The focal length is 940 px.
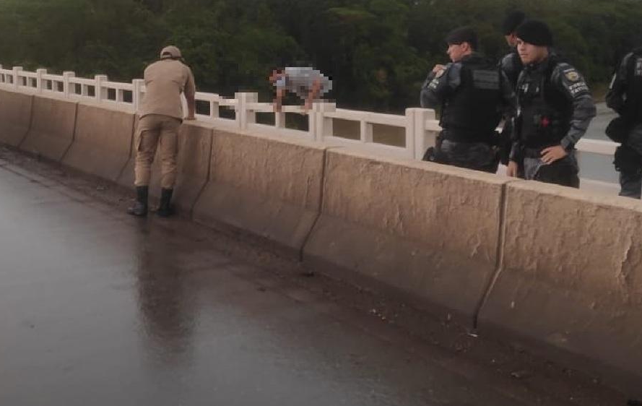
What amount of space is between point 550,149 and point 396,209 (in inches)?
44.1

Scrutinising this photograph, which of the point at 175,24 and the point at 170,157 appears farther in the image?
the point at 175,24

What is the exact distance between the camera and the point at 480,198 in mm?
5573

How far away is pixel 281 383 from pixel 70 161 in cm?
868

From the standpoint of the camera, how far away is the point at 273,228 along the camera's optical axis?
7686 millimetres

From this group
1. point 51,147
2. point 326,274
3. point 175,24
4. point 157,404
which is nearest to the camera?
point 157,404

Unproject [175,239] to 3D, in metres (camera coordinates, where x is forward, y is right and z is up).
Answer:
(8.33, -1.29, -0.32)

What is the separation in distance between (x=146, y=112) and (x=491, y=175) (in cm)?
468

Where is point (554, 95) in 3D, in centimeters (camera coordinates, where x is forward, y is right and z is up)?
(578, 144, 66)

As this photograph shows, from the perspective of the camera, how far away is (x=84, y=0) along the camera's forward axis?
6548 cm

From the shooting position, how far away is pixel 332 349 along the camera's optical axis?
17.3 feet

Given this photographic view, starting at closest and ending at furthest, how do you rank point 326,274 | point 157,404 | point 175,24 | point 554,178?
point 157,404, point 554,178, point 326,274, point 175,24

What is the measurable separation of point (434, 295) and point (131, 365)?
1869 mm

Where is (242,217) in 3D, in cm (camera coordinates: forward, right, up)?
(820, -69, -13)

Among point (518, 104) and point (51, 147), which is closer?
point (518, 104)

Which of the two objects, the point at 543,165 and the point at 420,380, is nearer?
the point at 420,380

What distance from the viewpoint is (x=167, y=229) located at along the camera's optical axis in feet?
28.8

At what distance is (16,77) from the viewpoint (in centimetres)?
2077

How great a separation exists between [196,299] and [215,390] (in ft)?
5.82

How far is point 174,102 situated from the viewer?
947 centimetres

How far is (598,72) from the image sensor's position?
3450cm

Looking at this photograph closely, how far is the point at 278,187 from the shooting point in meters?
7.80

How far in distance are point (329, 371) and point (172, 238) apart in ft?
12.3
